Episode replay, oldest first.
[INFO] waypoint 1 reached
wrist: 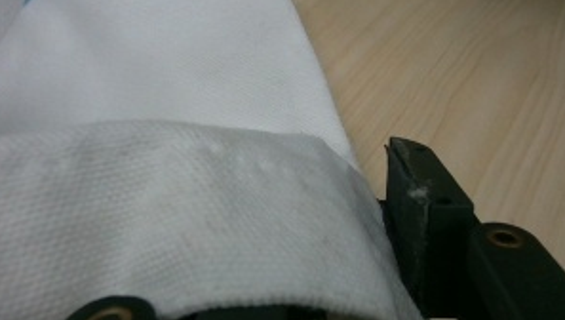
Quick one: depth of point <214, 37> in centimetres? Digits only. 14.5
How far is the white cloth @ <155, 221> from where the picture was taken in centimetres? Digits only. 7.3
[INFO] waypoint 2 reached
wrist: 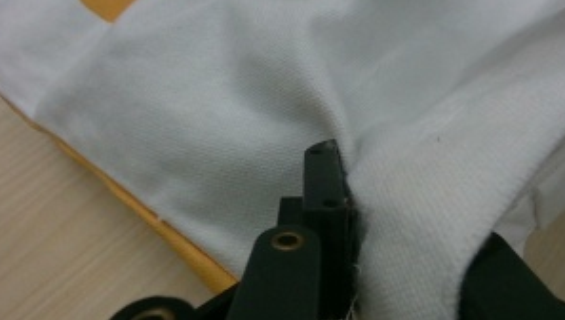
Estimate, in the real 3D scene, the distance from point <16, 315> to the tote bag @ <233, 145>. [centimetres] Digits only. 12.1
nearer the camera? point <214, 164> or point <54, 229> point <214, 164>
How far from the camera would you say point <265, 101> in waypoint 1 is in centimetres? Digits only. 13.4
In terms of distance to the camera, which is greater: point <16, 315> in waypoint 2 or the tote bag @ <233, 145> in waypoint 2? point <16, 315> in waypoint 2
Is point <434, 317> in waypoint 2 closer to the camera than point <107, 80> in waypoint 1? yep
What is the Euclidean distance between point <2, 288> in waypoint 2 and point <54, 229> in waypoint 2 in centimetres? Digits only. 3.0
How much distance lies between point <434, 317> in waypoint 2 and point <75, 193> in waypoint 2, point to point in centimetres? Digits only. 19.5
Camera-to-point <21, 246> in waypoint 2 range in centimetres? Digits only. 20.1
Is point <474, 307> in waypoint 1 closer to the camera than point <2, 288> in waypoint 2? yep
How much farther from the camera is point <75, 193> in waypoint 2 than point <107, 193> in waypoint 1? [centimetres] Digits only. 13.5
